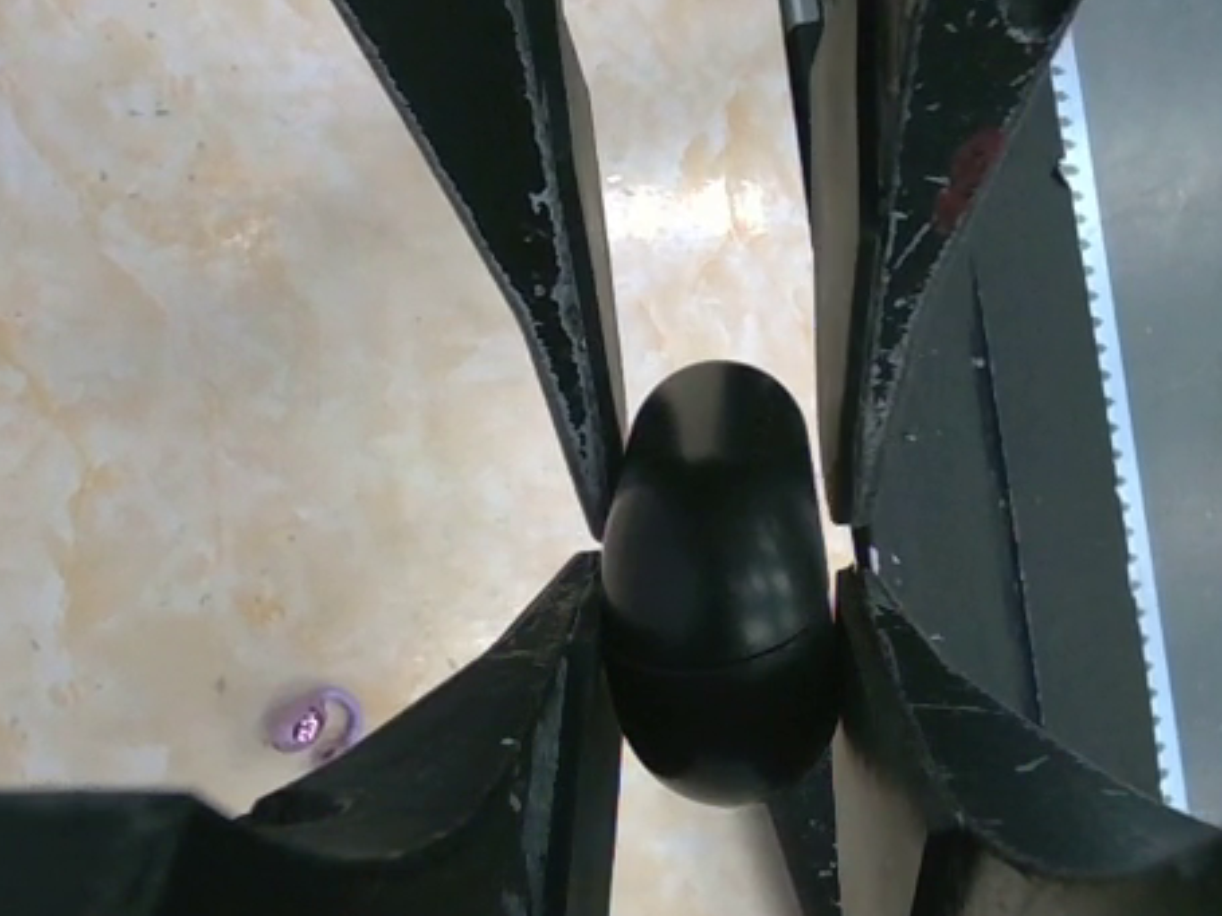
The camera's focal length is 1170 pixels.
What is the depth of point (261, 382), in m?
0.37
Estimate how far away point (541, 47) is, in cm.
11.0
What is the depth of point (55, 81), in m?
0.35
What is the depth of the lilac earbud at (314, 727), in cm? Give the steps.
Real span ≈ 2.7 cm
Edge pixels: (273, 744), (360, 709)
Apparent span = sqrt((360 - 273)^2 + (744 - 709)^2) = 94 px
Depth = focal length * real span / apparent span = 1170 * 2.7 / 94 = 33.6 cm
